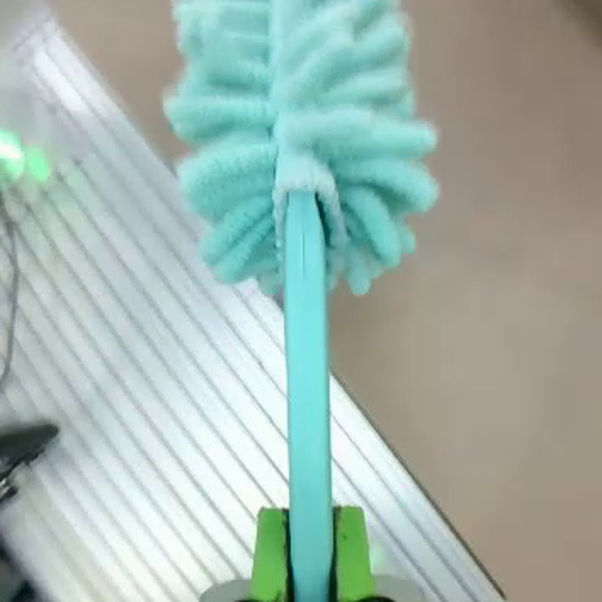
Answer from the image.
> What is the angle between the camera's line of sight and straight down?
approximately 8 degrees
